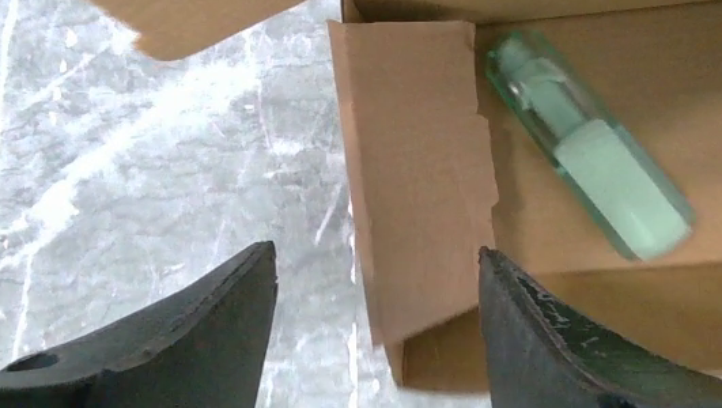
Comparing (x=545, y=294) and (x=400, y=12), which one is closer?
(x=545, y=294)

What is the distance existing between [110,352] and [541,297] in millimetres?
70

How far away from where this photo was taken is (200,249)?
0.22 m

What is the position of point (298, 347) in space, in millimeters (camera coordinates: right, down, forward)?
(-23, 54, 227)

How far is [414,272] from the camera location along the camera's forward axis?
0.16 metres

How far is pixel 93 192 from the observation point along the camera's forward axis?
0.741 ft

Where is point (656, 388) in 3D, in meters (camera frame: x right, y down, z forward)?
(0.032, 0.020, 0.062)

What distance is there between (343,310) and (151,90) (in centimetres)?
10.6

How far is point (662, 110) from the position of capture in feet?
0.62

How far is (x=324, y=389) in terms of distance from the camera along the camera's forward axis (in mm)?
229

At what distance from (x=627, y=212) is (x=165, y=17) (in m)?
0.14

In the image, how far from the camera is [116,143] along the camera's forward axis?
0.22 metres

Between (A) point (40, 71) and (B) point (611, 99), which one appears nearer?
(B) point (611, 99)

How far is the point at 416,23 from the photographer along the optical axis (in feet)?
0.53

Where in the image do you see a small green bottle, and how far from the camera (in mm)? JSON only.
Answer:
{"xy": [588, 150], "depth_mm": 180}

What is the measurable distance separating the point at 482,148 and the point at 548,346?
101 mm

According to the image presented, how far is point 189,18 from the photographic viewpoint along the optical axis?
0.13m

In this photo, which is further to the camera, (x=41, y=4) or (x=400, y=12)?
(x=41, y=4)
